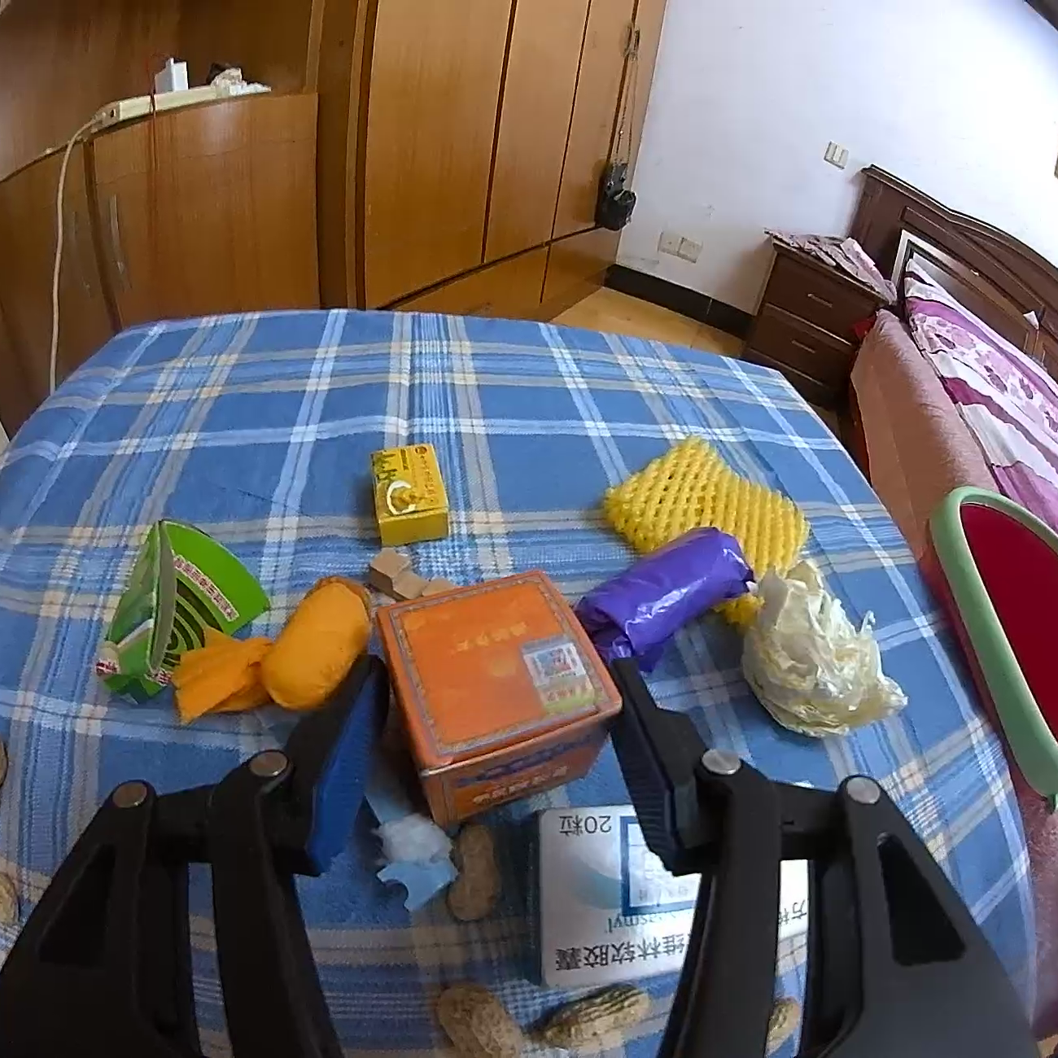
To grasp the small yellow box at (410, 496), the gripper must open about 28 mm.
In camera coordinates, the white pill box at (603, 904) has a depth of 95 mm.
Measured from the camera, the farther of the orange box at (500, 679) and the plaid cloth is the plaid cloth.
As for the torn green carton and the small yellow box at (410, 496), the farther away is the small yellow box.
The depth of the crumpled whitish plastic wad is 129 mm.
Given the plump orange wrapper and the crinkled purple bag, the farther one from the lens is the crinkled purple bag.
